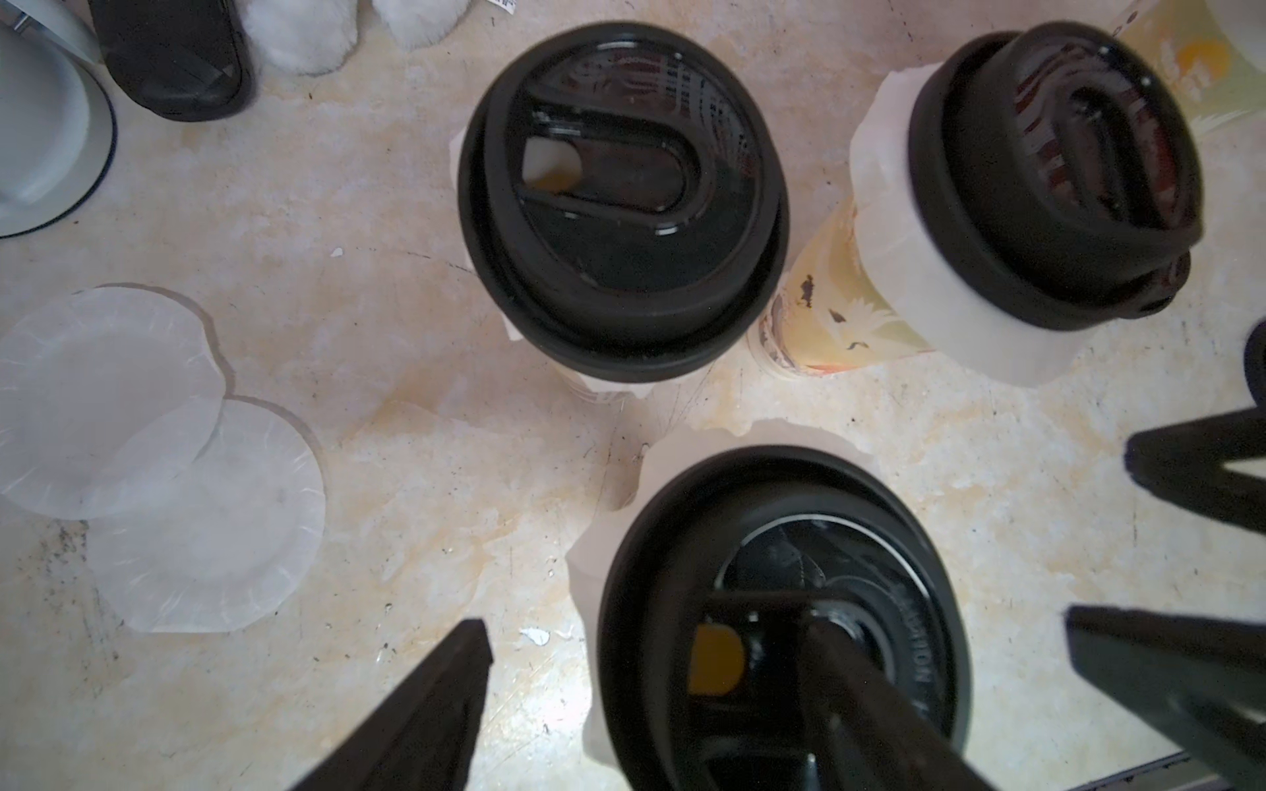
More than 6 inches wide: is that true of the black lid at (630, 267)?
No.
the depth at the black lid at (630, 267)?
Approximately 10.2 centimetres.
